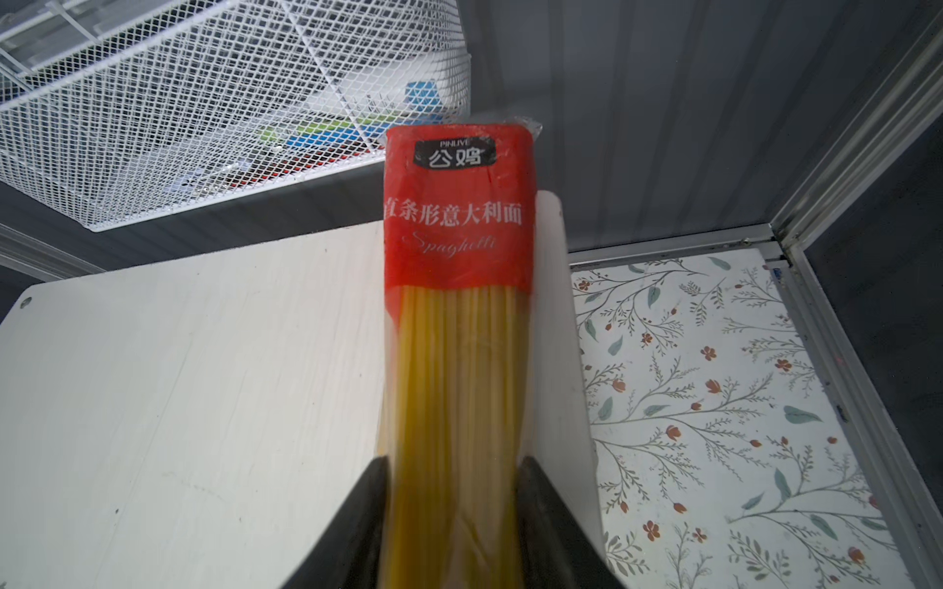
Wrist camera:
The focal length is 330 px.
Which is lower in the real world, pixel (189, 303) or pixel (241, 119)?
Pixel (189, 303)
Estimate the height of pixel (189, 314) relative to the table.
Approximately 0 in
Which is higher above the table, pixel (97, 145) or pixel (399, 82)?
Pixel (97, 145)
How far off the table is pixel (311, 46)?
Approximately 3 in
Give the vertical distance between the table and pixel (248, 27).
Approximately 4 in
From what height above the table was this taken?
Approximately 6 in
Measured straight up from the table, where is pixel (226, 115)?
Approximately 2 in
